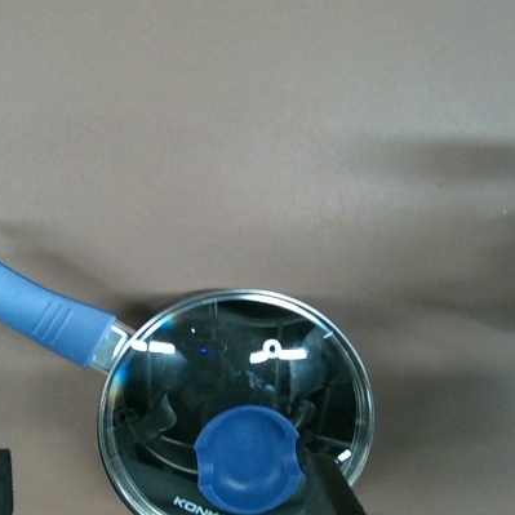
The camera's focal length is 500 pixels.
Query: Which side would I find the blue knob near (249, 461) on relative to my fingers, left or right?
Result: I'm going with right.
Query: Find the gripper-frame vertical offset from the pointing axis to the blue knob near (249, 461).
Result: It's 3.8 cm down in the gripper's frame.
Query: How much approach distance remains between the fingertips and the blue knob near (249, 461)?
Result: Roughly 10.3 cm.
